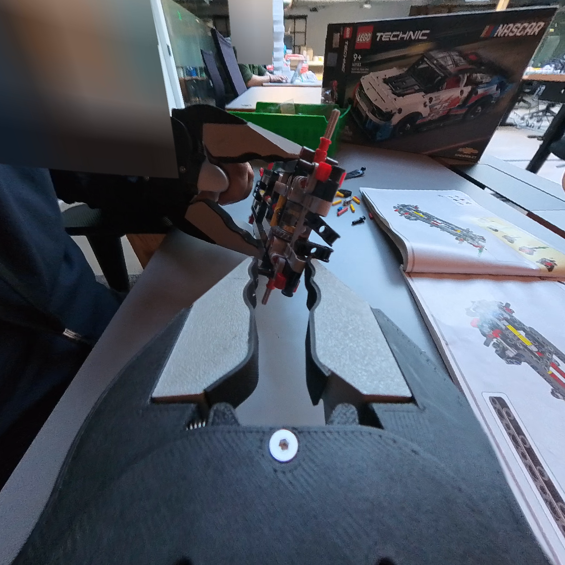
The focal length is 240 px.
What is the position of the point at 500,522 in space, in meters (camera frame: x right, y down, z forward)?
(0.040, 0.044, 0.043)

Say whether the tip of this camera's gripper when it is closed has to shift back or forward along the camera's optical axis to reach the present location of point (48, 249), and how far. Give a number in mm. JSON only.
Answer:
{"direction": "forward", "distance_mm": 87}

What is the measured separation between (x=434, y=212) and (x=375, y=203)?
9.2 centimetres

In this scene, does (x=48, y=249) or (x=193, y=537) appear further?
(x=48, y=249)

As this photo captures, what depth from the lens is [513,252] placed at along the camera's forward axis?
0.282 meters

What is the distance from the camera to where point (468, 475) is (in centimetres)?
4.9

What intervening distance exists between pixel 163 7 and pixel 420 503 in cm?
640.0

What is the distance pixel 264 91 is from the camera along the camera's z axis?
4.279ft

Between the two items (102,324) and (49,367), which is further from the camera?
(102,324)

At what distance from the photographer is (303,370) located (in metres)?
0.195

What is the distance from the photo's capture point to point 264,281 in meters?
0.275

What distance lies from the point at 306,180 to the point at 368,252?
0.682 feet

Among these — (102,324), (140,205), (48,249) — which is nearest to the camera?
(48,249)

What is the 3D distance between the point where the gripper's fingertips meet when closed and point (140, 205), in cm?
34.2

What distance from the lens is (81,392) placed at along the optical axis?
18.2 centimetres

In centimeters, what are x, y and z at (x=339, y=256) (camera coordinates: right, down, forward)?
(7.5, -3.4, 31.2)

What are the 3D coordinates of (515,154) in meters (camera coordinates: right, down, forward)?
(3.040, -1.673, 3.094)

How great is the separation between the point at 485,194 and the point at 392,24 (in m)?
0.459

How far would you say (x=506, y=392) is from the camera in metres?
0.178

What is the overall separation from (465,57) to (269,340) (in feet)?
2.464

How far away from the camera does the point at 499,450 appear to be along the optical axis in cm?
15.2

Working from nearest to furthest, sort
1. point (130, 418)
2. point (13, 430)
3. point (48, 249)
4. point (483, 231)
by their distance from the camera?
point (130, 418) → point (13, 430) → point (48, 249) → point (483, 231)

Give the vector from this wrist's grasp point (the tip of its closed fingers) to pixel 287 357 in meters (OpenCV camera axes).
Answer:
(0.004, 0.078, 0.052)

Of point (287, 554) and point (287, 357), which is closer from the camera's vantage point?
point (287, 554)

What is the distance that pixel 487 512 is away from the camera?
44mm

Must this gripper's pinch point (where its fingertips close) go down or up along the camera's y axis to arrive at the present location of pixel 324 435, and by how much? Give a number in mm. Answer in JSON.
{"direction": "down", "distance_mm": 47}

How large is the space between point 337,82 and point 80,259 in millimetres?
764
